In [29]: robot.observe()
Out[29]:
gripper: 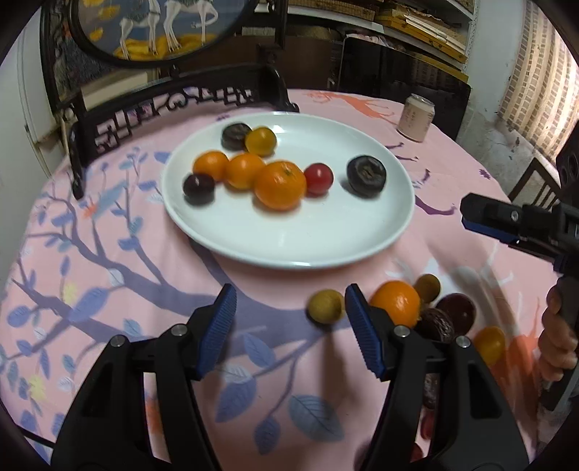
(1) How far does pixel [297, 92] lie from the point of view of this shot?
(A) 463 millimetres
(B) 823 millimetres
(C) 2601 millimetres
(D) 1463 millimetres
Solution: (A)
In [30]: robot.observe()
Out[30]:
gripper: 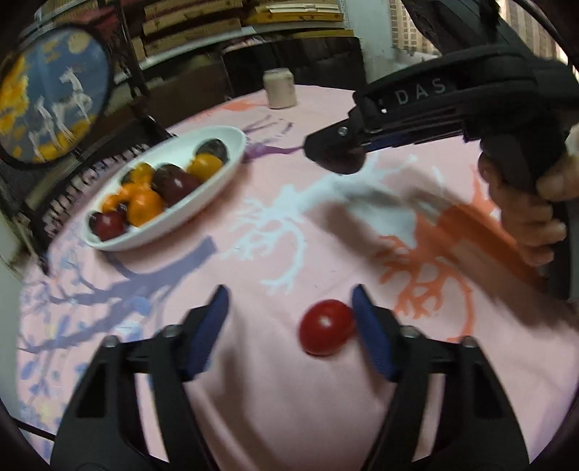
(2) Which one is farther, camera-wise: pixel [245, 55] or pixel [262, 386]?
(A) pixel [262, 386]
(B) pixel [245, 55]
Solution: (B)
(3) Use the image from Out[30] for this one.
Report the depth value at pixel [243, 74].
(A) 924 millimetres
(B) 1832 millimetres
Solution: (A)
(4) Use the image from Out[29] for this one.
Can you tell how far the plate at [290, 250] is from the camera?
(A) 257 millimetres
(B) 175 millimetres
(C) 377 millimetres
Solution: (B)
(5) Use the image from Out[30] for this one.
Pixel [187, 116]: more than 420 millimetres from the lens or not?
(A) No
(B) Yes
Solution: (B)
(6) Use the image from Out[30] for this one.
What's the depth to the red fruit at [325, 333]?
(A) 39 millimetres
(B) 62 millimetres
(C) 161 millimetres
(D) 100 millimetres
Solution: (D)
